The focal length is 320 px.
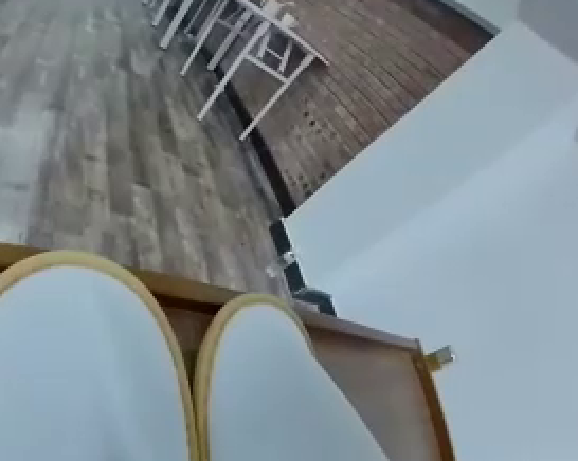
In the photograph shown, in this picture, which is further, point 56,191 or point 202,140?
point 202,140

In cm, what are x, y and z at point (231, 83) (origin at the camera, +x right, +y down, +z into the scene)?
(-39.8, -124.7, 280.2)

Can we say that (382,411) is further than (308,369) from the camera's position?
Yes

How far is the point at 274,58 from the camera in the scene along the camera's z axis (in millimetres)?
2283

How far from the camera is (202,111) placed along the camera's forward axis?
2.061m

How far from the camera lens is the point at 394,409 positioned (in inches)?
11.71

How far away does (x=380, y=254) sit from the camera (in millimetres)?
1440

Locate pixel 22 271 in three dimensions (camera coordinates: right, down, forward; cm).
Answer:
(-9.6, 0.9, 9.2)

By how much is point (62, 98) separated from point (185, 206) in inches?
31.56

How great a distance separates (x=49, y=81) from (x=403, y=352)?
180.8 centimetres

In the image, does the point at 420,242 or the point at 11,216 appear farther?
the point at 420,242

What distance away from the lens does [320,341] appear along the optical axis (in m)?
0.246

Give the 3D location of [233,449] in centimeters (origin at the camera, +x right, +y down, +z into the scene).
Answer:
(-1.7, 9.2, 11.7)

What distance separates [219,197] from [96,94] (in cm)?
84.6

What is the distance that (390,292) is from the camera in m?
1.494

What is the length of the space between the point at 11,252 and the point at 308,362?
5.78 inches

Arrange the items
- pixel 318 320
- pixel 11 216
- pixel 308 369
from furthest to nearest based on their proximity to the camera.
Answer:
1. pixel 11 216
2. pixel 318 320
3. pixel 308 369

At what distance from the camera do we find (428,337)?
1332mm

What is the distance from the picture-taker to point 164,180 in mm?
1392

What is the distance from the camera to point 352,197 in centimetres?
151.9

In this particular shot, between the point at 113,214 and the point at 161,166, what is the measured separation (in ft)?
1.573

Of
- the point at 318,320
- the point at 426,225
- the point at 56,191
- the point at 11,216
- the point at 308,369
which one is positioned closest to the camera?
the point at 308,369

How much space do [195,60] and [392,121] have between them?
209.9 centimetres
